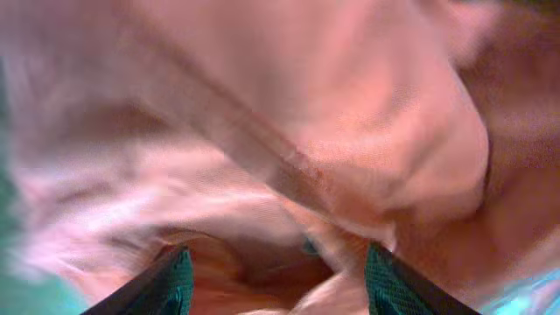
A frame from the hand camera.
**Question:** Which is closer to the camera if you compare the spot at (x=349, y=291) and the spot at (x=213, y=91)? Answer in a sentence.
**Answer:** The closer one is the spot at (x=213, y=91).

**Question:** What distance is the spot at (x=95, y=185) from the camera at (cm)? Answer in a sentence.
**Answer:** I'd say 13.2 cm.

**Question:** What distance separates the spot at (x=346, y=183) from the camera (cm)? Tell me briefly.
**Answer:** Roughly 13.1 cm.

